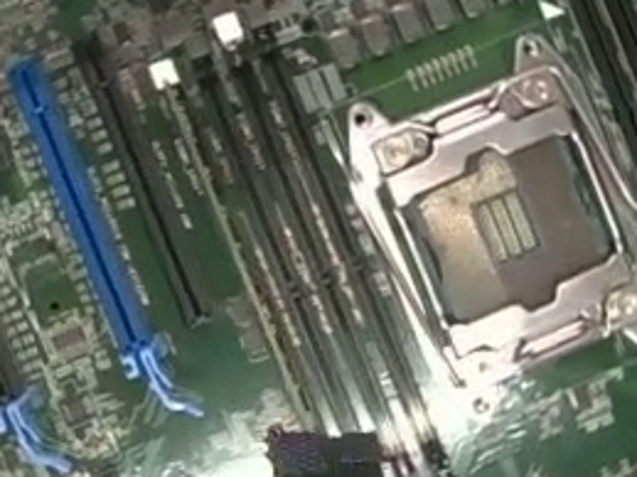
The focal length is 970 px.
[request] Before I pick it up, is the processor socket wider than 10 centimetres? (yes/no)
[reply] No
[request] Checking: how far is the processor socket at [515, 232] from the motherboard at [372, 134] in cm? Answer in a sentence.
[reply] I get 5.4 centimetres.
